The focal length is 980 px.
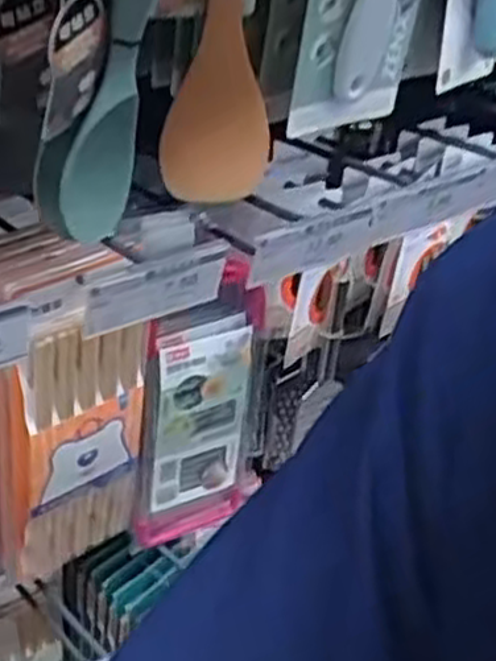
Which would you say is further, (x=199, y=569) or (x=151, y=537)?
(x=151, y=537)

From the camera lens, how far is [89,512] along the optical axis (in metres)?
0.816

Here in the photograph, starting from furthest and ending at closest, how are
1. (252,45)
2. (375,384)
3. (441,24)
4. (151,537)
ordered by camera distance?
(151,537)
(441,24)
(252,45)
(375,384)

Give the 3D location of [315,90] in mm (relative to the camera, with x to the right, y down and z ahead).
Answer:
(48, -171, 719)

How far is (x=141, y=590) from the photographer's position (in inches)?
36.08

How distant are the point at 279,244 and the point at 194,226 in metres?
0.122

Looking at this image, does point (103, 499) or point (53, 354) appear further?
point (103, 499)

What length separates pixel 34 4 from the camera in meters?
0.535

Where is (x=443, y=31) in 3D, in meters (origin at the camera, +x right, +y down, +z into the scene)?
(0.146, -0.224, 0.766)

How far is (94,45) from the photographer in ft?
1.736

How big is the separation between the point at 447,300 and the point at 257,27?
1.373 feet

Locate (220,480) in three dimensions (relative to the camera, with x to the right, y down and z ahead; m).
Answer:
(-0.026, 0.143, 0.919)

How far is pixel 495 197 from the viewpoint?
78.9cm

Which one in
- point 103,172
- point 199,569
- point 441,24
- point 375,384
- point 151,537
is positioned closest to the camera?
point 375,384

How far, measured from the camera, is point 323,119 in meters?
0.739

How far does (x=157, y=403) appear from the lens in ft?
2.689

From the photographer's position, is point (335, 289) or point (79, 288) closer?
point (79, 288)

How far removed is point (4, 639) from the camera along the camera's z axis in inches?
40.08

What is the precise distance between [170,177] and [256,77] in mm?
91

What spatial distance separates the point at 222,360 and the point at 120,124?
0.303m

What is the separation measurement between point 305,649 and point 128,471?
1.656 ft

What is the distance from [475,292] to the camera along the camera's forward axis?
0.312 metres

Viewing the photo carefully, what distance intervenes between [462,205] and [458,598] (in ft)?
1.710
